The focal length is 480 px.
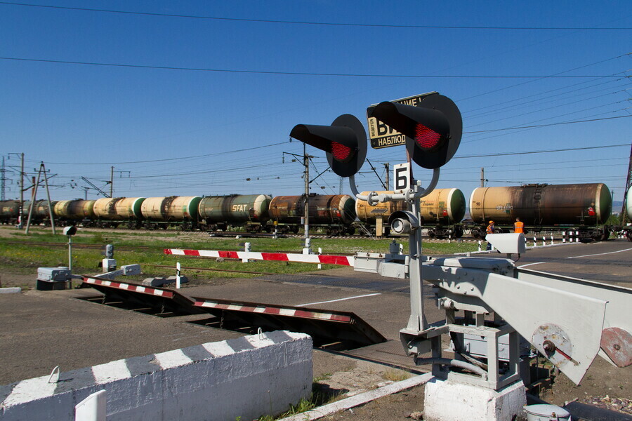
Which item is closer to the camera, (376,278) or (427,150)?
(427,150)

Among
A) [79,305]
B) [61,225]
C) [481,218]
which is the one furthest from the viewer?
[61,225]

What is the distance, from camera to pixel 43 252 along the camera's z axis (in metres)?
22.0

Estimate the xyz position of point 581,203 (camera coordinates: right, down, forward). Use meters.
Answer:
(17.01, -0.47, 30.53)

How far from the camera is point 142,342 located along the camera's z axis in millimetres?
6445

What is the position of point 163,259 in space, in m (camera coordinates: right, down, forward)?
(-6.33, 2.02, 19.77)

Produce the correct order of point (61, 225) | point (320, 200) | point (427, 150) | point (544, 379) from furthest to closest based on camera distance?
point (61, 225), point (320, 200), point (544, 379), point (427, 150)

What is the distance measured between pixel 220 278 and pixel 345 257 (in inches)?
217

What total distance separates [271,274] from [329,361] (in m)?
9.24

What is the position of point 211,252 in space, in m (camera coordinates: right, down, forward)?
(-2.78, 1.11, 12.70)

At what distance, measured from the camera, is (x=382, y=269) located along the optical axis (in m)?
4.16

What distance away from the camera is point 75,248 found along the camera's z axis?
2606 cm

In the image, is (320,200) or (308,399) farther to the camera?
(320,200)

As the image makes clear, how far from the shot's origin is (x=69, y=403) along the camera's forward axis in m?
2.68

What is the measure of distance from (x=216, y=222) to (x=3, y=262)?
29.0 meters

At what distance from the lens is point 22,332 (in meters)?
6.98

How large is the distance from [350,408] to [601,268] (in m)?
15.0

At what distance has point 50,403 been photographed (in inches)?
103

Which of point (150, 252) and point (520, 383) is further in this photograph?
point (150, 252)

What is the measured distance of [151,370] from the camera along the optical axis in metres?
3.12

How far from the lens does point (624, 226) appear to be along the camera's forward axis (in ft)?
108

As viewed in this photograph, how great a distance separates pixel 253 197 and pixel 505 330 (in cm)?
4122

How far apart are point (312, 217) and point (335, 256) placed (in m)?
30.3
